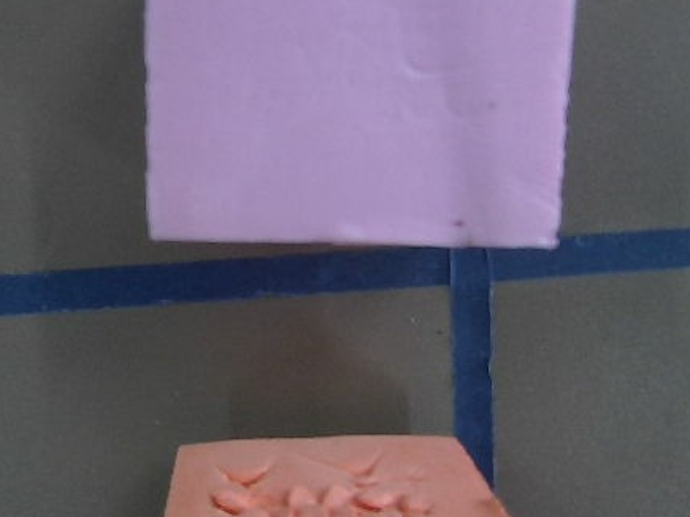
Q: From where the camera stands, is pixel <429, 149> or pixel <498, 481> closer?
A: pixel <429, 149>
